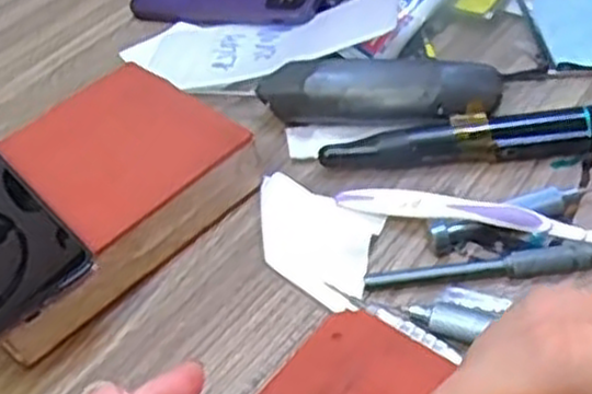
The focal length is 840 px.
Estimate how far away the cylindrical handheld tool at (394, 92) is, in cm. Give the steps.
Edge pixels: (256, 93), (503, 86)
Actual size parallel to the image plane ≈ 14.9 cm
Apparent size = sqrt((503 - 256)^2 + (93 - 86)^2) = 247 px
Distance from the camera = focal length * actual size / apparent size = 840 * 14.9 / 247 = 50.7 cm
